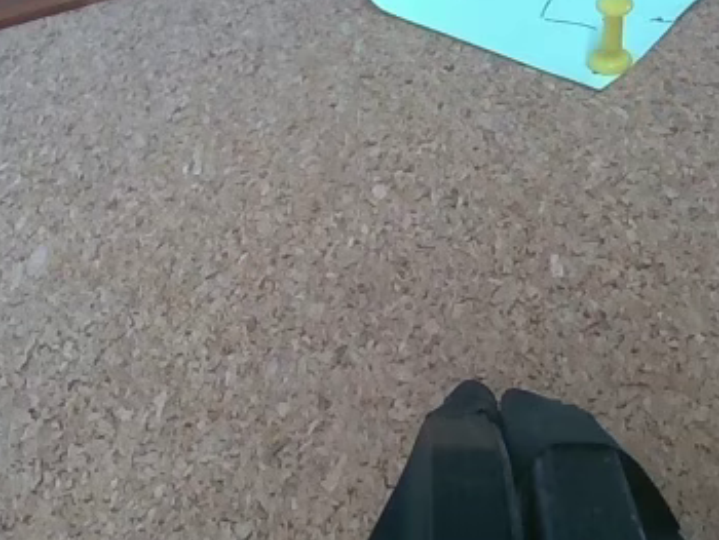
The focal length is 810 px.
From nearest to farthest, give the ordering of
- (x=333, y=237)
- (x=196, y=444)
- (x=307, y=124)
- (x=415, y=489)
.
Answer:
(x=415, y=489), (x=196, y=444), (x=333, y=237), (x=307, y=124)

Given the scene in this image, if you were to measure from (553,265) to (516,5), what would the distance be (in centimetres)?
7.3

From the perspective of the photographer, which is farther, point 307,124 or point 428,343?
point 307,124

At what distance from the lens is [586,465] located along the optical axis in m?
0.075

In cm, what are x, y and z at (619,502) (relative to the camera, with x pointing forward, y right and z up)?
(7.0, 2.3, -2.1)

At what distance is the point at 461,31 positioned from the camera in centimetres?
17.0

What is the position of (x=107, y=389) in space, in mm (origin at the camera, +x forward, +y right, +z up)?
(127, -39, -19)

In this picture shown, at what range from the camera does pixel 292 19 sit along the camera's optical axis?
19.0 cm

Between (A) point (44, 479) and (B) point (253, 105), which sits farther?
(B) point (253, 105)

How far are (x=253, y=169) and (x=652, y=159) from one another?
72mm

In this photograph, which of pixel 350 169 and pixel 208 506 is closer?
pixel 208 506

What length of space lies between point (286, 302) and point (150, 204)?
0.135 ft

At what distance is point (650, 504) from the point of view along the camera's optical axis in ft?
0.242

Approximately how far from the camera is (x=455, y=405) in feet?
0.325

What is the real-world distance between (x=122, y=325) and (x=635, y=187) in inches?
3.40

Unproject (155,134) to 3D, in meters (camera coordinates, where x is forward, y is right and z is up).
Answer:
(0.171, -0.041, 0.027)

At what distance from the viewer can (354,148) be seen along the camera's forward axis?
15.2cm

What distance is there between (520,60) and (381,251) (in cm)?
5.3

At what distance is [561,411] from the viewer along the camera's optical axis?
0.298 feet

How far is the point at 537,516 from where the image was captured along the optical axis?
0.222 ft

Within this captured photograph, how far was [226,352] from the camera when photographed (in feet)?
0.414

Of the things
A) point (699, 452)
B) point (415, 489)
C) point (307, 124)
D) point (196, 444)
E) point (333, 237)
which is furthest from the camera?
point (307, 124)

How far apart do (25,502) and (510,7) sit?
0.130m
